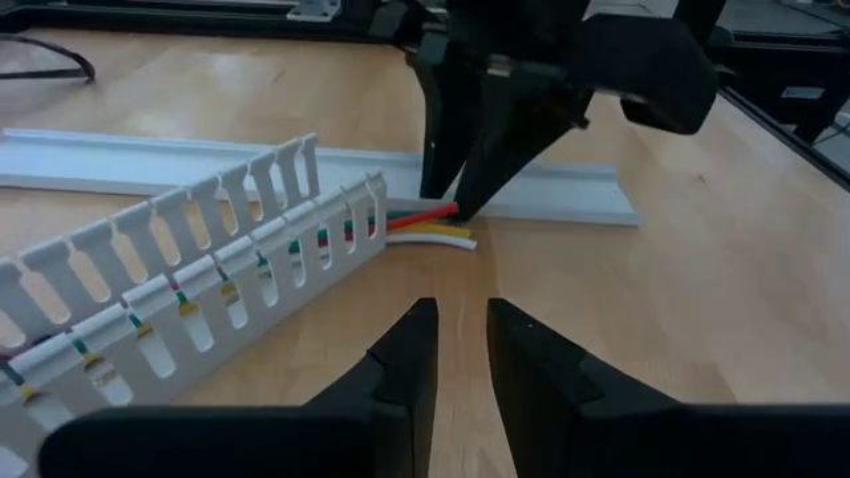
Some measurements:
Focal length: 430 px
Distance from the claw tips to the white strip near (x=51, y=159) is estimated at 0.295 m.
